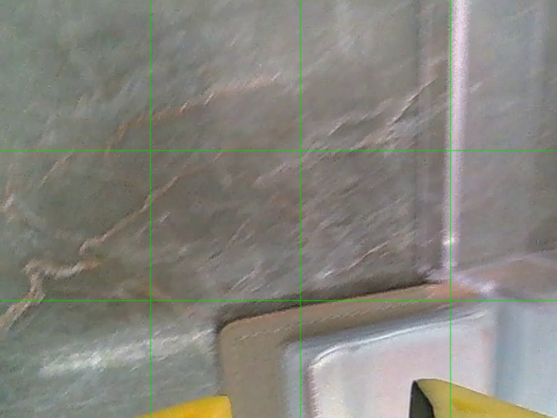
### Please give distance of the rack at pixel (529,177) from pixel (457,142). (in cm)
approx. 2.9 centimeters

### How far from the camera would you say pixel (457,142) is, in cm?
approx. 12.8 centimeters

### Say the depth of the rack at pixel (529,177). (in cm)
approx. 13.7 centimeters

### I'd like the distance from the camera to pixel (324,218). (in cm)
approx. 12.3 centimeters

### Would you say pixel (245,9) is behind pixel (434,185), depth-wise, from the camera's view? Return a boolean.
false

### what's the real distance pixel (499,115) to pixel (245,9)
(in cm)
approx. 7.4 centimeters

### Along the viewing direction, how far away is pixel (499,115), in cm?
approx. 12.9 centimeters

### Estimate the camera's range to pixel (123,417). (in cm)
approx. 12.2 centimeters

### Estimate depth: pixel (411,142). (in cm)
approx. 12.4 centimeters

